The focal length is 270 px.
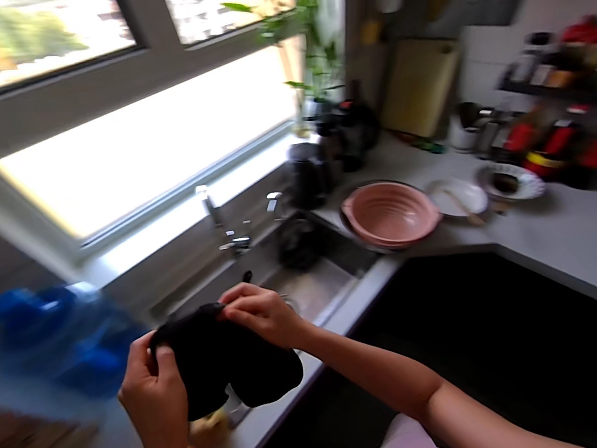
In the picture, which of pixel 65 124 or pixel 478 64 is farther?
pixel 478 64

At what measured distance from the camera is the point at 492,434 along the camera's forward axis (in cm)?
29.1

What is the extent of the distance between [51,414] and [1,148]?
24.15 inches

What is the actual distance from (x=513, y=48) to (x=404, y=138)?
53.4cm

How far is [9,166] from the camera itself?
65.7cm

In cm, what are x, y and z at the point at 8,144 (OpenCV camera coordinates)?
(-71.4, -19.6, 66.5)

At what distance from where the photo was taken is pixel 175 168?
1.050 m

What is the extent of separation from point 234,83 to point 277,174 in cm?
37.9

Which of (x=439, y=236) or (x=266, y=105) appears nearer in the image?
(x=439, y=236)

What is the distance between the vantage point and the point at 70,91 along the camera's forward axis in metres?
0.803

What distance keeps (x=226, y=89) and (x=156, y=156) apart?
363 mm

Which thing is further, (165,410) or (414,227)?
(414,227)

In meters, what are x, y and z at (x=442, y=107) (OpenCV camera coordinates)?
(0.650, -0.524, 1.217)

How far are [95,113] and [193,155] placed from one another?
12.83 inches

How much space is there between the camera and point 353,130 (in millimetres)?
1106

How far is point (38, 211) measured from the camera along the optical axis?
0.718 meters

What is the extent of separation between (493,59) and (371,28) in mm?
458

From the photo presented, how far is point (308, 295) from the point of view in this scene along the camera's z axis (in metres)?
1.094

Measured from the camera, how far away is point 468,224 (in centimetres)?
88.7

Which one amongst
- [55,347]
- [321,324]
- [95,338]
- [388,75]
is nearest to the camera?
[55,347]

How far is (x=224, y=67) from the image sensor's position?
0.956 metres

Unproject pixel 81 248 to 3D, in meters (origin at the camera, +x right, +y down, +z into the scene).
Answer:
(-0.654, 0.074, 0.815)

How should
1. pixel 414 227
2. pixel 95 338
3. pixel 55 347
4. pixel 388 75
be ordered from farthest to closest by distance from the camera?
1. pixel 388 75
2. pixel 414 227
3. pixel 95 338
4. pixel 55 347
